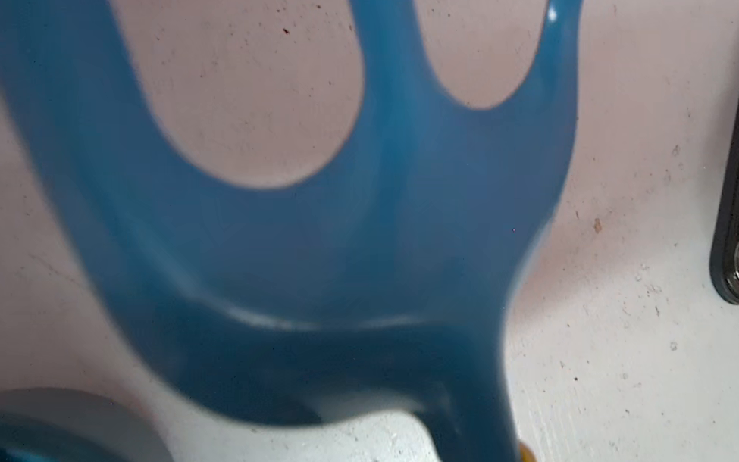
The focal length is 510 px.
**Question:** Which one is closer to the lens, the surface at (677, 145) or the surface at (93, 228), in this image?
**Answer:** surface at (93, 228)

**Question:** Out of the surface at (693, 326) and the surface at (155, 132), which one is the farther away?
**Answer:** surface at (693, 326)

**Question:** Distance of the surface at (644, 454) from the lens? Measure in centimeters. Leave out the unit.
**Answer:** 23.6

